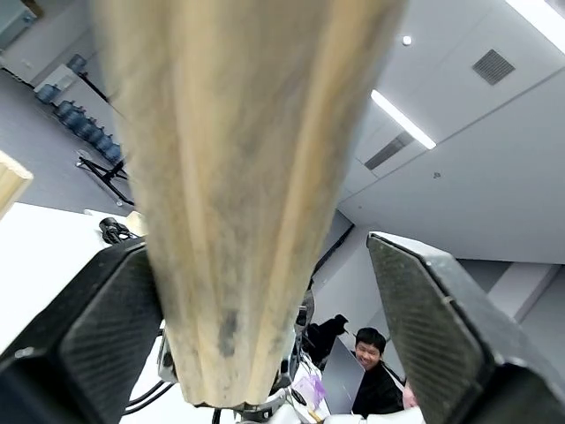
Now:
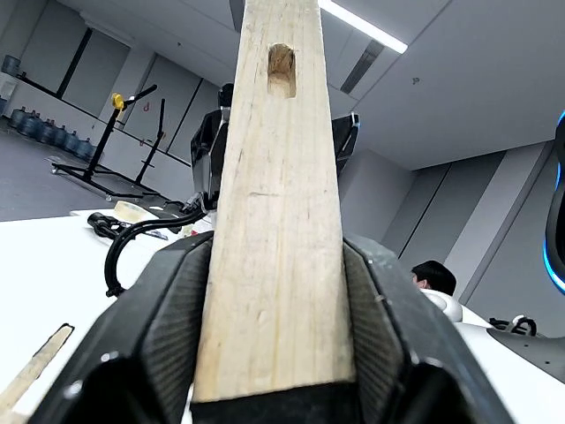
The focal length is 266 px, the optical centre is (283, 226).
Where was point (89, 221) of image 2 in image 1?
[101, 224]
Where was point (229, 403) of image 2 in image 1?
moved
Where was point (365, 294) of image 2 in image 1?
on the gripper
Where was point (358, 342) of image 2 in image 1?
on the gripper
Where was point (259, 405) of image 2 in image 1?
moved
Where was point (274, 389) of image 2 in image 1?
out of view
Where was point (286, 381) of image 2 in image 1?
out of view
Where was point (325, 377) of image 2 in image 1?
out of view
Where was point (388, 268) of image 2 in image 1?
on the gripper
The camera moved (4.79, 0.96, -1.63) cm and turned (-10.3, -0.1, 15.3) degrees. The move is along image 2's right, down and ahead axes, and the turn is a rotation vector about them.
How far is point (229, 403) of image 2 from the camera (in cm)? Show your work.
Same point in image 1: it moved, so can't triangulate
Depth ≈ 6.2 cm
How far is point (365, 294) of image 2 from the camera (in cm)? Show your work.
Same point in image 1: it moves with the camera, so can't triangulate
Depth ≈ 6.5 cm
